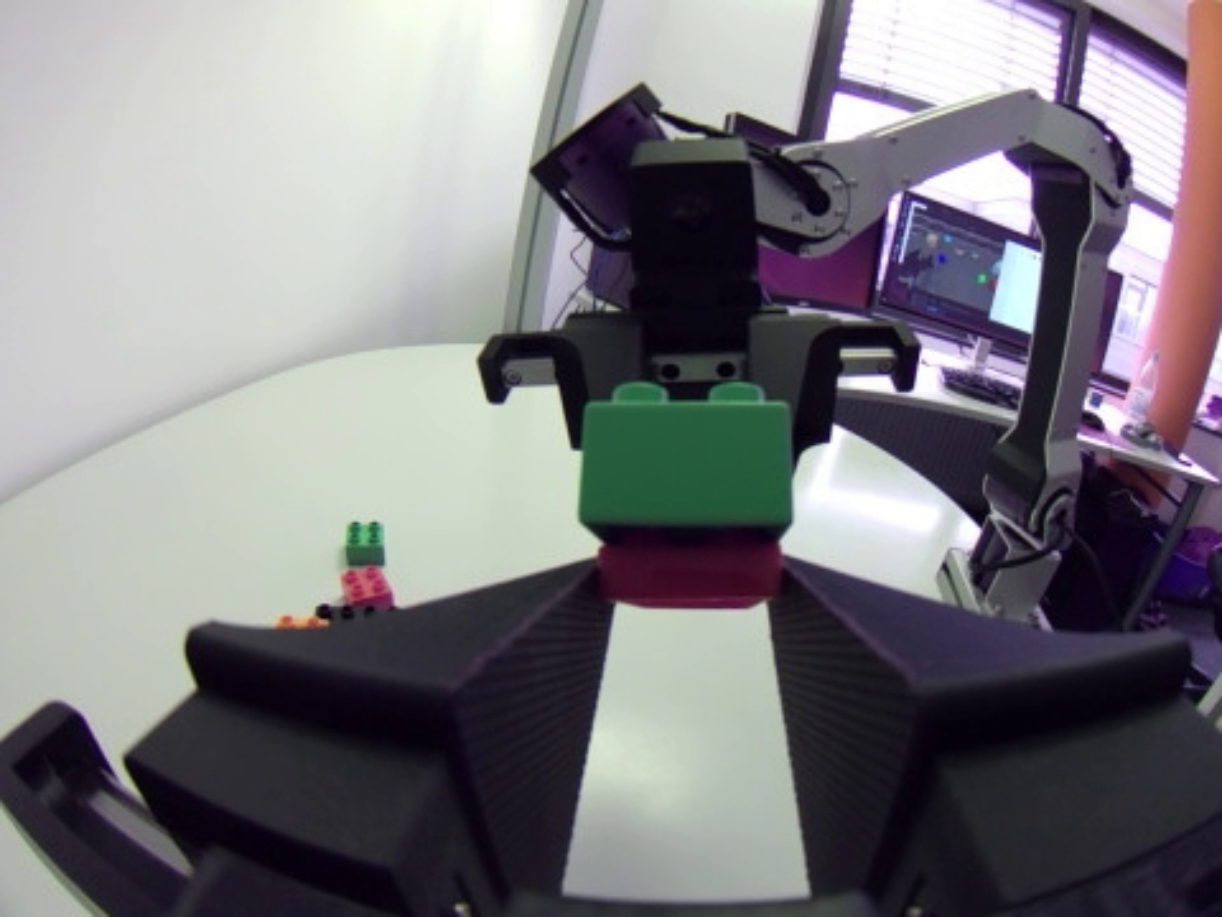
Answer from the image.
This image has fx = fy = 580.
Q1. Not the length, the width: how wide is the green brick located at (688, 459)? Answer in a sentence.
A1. Edge to edge, the green brick located at (688, 459) spans 0.019 meters.

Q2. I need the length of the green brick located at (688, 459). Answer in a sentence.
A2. A ruler laid along the green brick located at (688, 459) would read about 0.031 meters.

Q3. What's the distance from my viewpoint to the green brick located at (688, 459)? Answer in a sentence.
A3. The green brick located at (688, 459) sits 0.085 meters from the camera.

